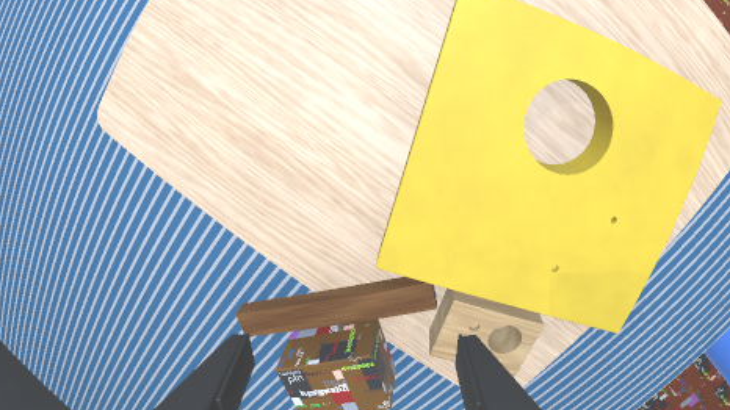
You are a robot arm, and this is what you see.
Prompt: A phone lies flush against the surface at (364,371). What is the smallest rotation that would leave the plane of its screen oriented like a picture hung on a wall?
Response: around 89°

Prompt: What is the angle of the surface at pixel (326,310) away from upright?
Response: around 89°

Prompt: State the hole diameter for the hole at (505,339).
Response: around 0.02 metres

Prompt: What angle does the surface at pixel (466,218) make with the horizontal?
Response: around 0°

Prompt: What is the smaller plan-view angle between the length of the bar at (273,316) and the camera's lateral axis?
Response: around 15°

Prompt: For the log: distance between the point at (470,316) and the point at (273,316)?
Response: around 0.13 metres

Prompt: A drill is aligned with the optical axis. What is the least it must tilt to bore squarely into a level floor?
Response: around 19°

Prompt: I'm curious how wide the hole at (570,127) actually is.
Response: around 0.05 metres

